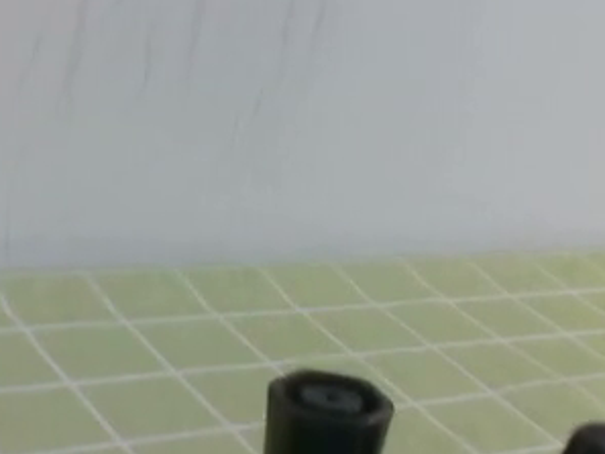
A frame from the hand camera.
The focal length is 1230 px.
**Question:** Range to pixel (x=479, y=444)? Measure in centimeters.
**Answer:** About 49.7 cm.

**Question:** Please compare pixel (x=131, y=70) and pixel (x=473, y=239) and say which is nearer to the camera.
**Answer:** Pixel (x=131, y=70).

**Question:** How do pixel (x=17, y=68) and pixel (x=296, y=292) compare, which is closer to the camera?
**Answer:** Pixel (x=17, y=68).

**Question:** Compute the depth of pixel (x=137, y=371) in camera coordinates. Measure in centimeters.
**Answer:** About 47.3 cm.

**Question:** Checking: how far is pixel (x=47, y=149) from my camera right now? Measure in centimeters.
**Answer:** About 51.6 cm.

